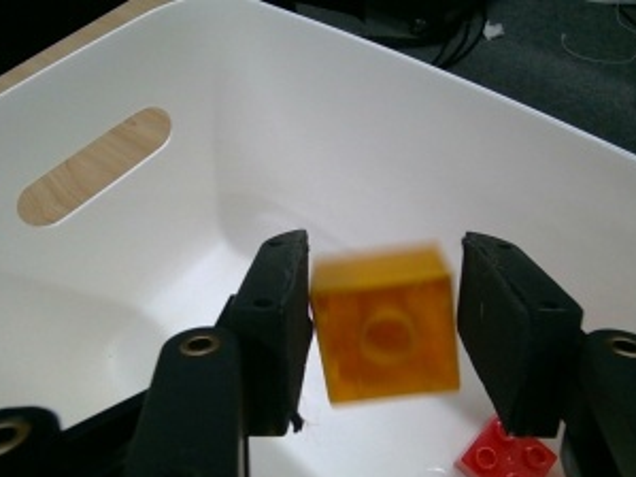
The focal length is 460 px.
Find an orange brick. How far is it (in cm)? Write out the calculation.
Position in the image: (381, 292)
Opposite edges: (318, 330), (454, 316)
Apparent size = √((454 - 318)² + (330 - 316)²) = 137 px
Actual size ≈ 2.9 cm
Distance = focal length × actual size / apparent size = 460 × 2.9 / 137 = 9.7 cm
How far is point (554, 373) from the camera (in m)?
0.076
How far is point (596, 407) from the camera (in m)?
0.064
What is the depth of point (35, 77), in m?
0.183
